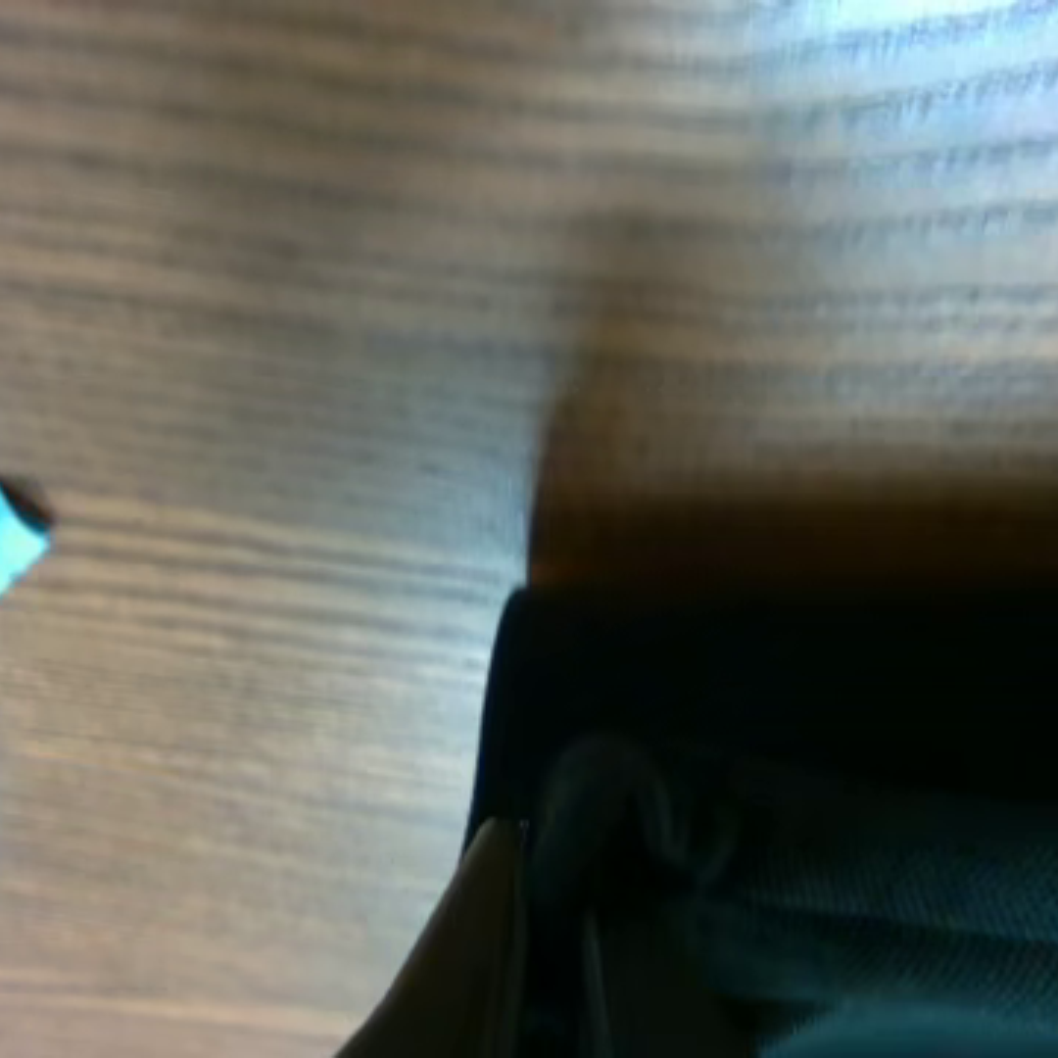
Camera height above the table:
0.14 m.
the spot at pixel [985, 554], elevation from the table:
0.00 m.
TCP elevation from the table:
0.08 m.
